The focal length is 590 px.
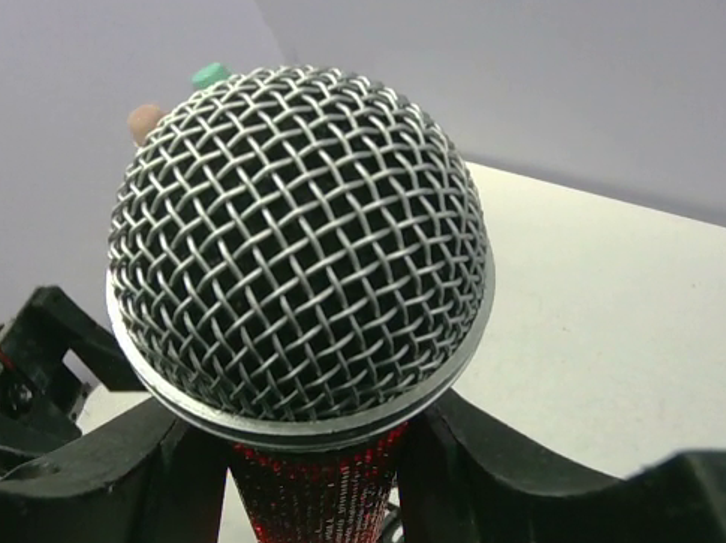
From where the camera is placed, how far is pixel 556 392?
65.3cm

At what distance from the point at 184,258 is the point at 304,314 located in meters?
0.018

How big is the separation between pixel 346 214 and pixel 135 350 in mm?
36

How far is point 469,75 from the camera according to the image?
80.4 centimetres

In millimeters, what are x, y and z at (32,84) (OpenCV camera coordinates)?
(-441, -250, 760)

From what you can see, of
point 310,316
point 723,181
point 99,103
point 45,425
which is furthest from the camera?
point 99,103

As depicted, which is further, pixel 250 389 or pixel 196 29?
pixel 196 29

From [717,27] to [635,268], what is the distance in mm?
270

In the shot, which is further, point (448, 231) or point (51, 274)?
point (51, 274)

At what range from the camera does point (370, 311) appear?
0.255ft

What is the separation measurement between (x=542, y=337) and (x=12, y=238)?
0.722m

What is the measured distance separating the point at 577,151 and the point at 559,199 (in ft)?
0.232

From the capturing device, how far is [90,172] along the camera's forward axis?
853 mm

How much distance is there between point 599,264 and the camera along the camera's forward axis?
0.741 metres

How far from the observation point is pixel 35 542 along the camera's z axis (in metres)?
0.029

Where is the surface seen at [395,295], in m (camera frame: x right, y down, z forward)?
(0.004, 0.003, 0.079)

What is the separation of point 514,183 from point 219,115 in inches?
33.00

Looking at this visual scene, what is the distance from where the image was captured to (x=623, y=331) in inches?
26.49

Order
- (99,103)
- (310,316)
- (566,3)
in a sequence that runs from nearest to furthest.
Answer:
(310,316) → (566,3) → (99,103)

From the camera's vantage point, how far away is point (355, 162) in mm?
79

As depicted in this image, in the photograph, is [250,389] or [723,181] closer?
[250,389]

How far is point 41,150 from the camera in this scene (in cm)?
79.2

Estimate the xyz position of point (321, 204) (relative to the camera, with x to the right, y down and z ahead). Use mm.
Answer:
(-5, -9, 76)
